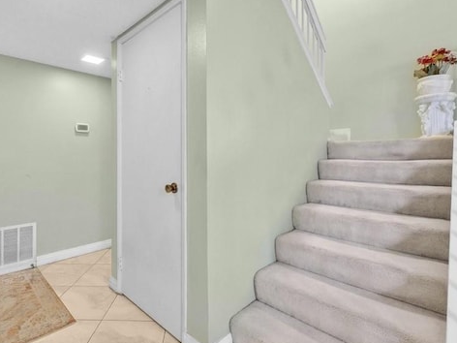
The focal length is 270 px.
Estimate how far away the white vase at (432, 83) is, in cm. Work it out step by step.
Edges: (416, 86), (453, 82)
Physical size ≈ 36.8 cm
Apparent size = √((453 - 416)² + (86 - 82)²) = 37 px
Distance from the camera = focal length × physical size / apparent size = 270 × 36.8 / 37 = 268.5 cm
